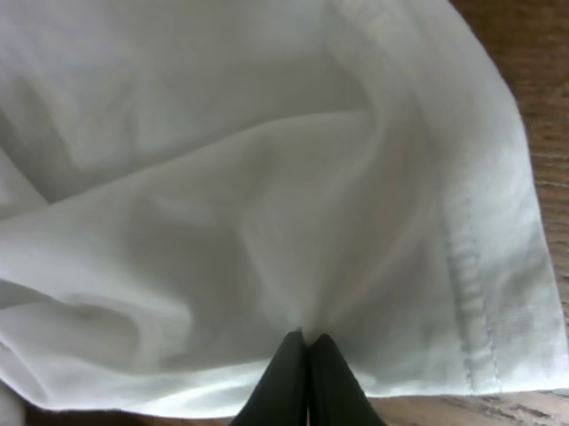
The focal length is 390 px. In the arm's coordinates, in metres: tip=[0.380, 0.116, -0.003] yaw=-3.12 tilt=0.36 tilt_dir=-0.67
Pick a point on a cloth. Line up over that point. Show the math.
Cloth: at (228, 213)
Where the gripper would land: (313, 339)
Offset right in the picture ≈ -0.023 m
Offset up in the picture ≈ 0.033 m
Picture right, in the arm's axes = (cos(yaw), sin(yaw)) = (cos(-3.12), sin(-3.12)) = (-1.000, -0.022)
Picture up, in the arm's axes = (-sin(yaw), cos(yaw)) = (0.022, -1.000)
Move = offset right × picture right + offset up × picture up = -0.023 × (-1.000, -0.022) + 0.033 × (0.022, -1.000) = (0.024, -0.032) m
Goal = tip + move = (0.380, 0.116) + (0.024, -0.032) = (0.404, 0.084) m
Length of the move = √(0.024² + (-0.032)²) = 0.040 m
Already lined up (within 0.02 m)? 0.040 ≥ 0.02, so no
